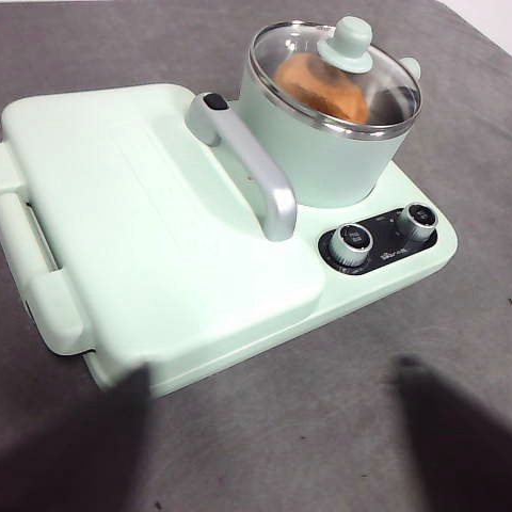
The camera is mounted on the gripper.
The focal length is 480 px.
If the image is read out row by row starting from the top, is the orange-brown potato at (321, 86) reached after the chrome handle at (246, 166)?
No.
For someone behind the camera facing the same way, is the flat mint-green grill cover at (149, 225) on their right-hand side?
No.
